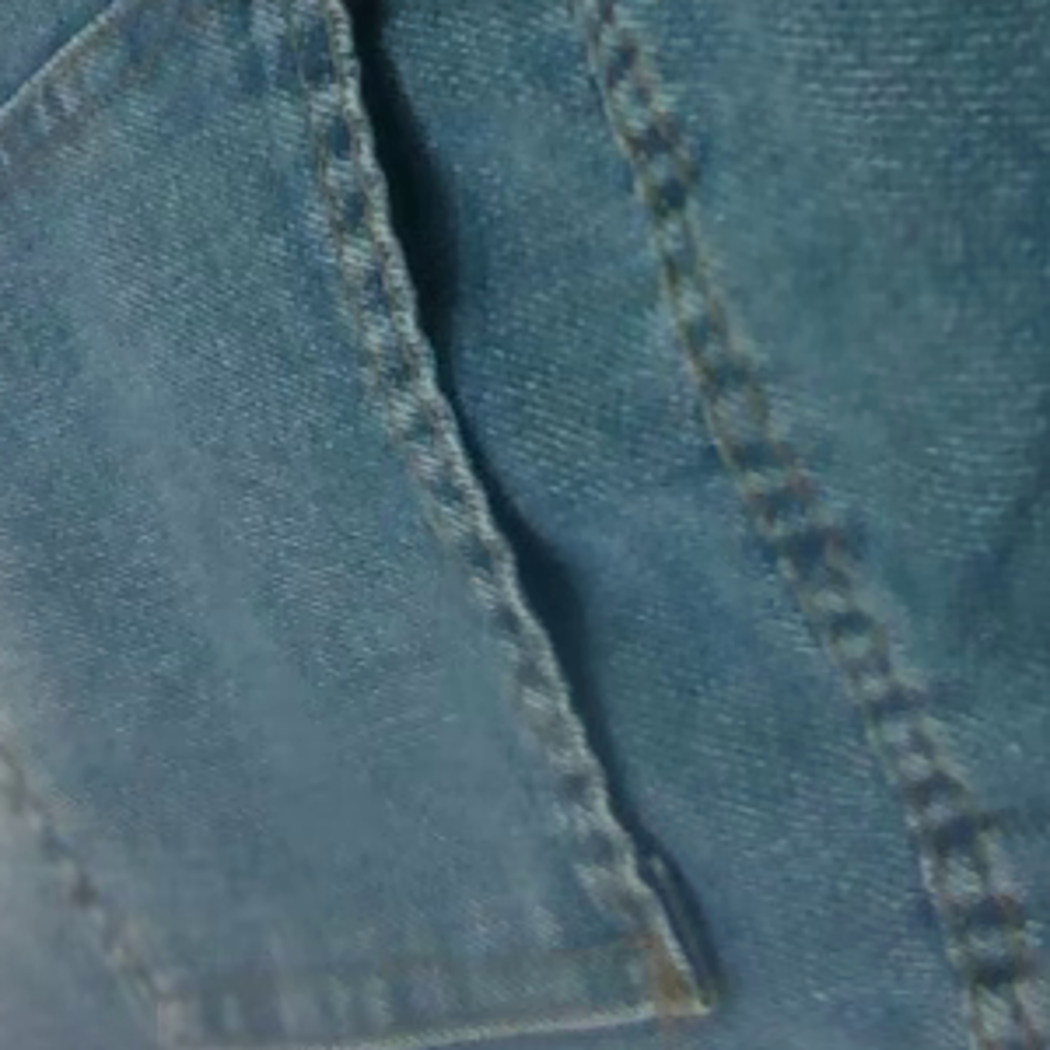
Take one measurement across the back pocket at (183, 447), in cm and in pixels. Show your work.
Physical span ~ 11.7 cm
Edge pixels: (53, 64), (387, 1049)
Apparent span = sqrt((387 - 53)**2 + (1049 - 64)**2) = 1040 px
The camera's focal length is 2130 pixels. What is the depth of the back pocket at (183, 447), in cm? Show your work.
Distance = focal length * physical span / apparent span = 2130 * 11.7 / 1040 = 24.0 cm
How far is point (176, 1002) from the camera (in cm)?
27.4
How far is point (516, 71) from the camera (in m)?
0.184
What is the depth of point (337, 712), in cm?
23.1
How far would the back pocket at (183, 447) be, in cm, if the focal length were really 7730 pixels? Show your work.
Distance = focal length * physical span / apparent span = 7730 * 11.7 / 1040 = 87.0 cm
